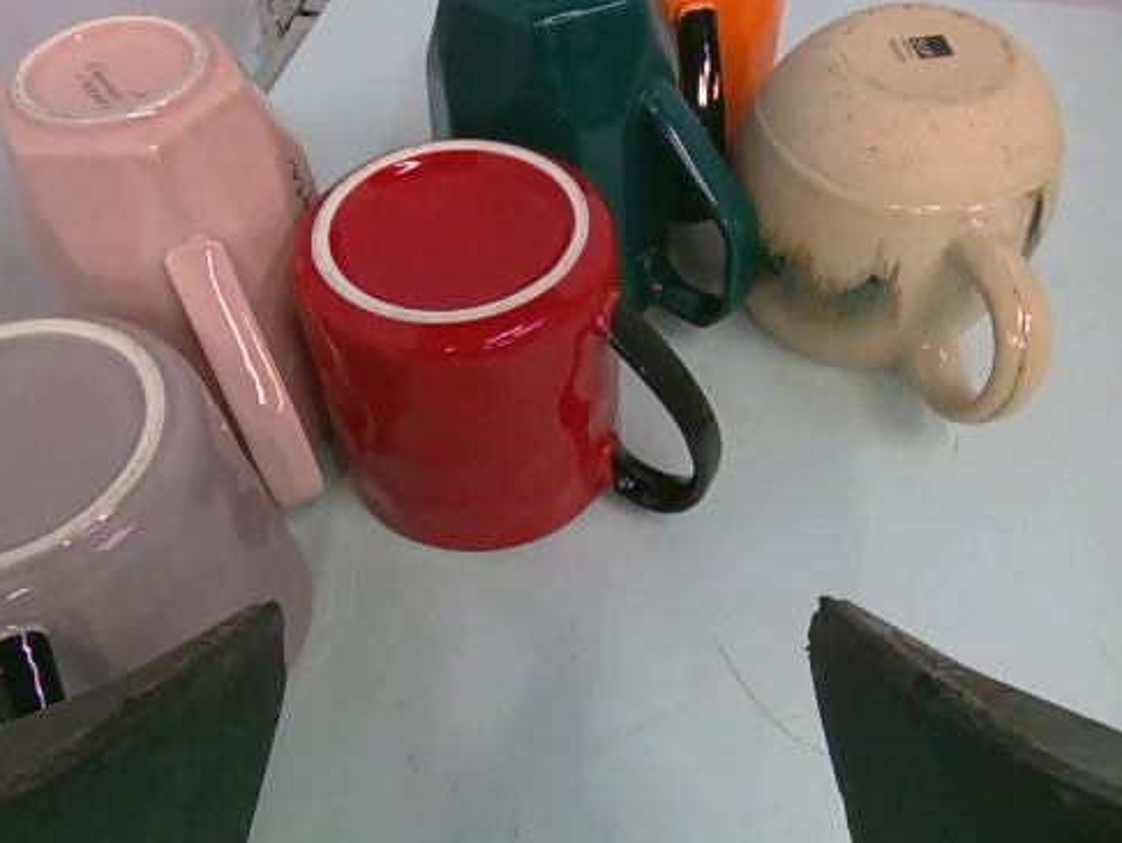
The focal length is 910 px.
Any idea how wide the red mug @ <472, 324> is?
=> about 8.2 cm
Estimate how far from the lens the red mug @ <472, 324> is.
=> about 20.5 cm
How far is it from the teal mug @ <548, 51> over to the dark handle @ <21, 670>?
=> about 19.7 cm
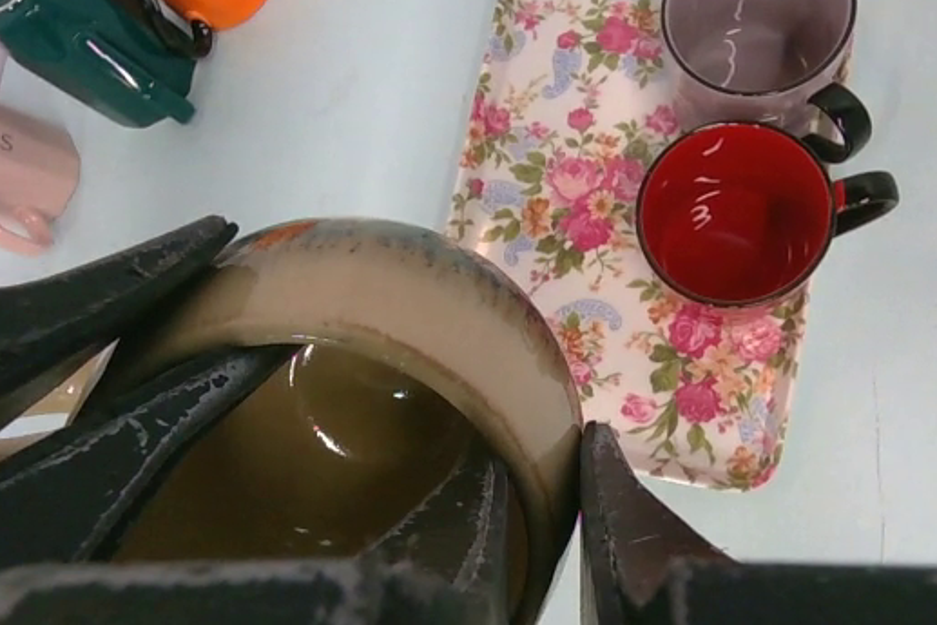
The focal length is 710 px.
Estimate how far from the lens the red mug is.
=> about 38.8 cm
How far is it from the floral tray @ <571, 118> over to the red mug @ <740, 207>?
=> about 12.1 cm
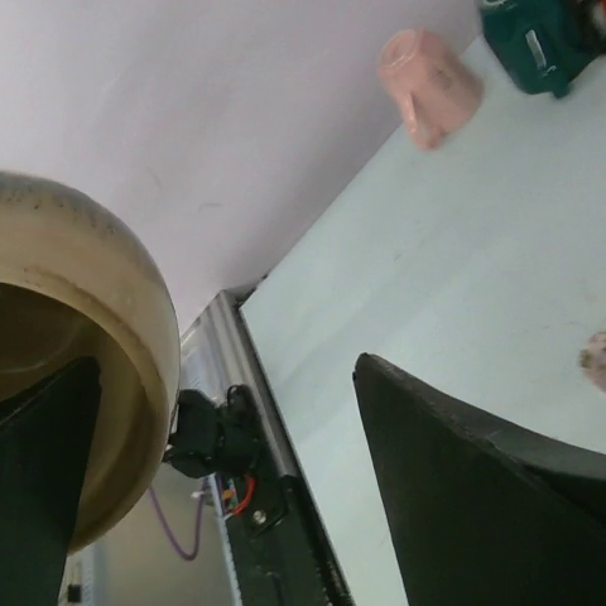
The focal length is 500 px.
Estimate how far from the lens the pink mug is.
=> about 54.2 cm
